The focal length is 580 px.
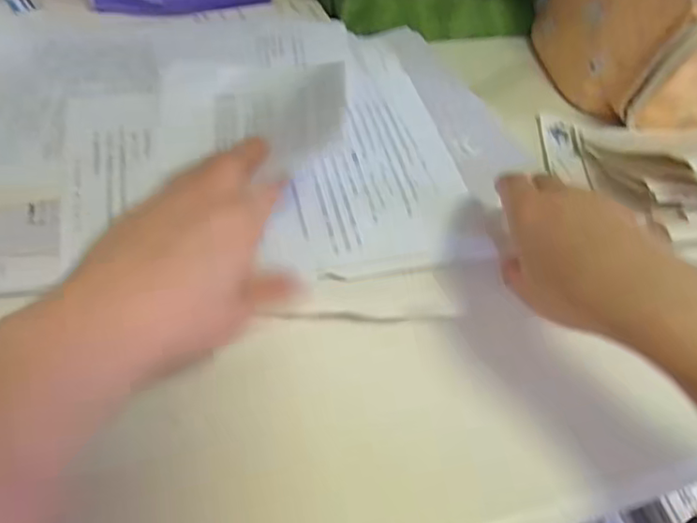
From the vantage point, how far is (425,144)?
0.402 metres

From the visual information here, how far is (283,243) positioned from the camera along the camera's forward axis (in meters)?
0.337

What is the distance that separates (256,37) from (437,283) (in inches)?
10.27

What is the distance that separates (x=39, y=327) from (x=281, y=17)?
1.206 feet

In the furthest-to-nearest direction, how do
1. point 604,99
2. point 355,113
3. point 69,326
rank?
1. point 604,99
2. point 355,113
3. point 69,326

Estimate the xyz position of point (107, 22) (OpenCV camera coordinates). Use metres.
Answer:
(-0.194, -0.193, 0.469)

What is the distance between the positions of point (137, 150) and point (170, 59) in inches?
3.92

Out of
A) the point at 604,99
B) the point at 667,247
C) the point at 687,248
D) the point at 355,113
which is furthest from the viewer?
the point at 604,99

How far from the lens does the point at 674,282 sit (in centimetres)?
22.0

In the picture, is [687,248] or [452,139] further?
[452,139]

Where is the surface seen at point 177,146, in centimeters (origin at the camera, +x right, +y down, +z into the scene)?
(-10.9, -7.4, 37.4)

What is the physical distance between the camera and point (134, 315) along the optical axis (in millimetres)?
217

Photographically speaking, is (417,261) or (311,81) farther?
(311,81)

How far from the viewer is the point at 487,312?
33.5 centimetres

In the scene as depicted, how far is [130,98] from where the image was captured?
0.399 metres

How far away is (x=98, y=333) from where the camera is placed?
0.681 feet

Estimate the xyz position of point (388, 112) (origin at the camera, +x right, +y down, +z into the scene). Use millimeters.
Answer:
(30, -111, 420)

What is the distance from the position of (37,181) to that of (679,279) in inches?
13.61

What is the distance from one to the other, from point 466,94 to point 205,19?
0.225m

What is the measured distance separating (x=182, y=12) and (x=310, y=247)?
272mm

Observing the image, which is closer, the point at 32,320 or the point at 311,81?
the point at 32,320

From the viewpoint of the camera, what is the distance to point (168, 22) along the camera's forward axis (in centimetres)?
47.4

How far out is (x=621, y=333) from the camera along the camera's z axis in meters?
0.232
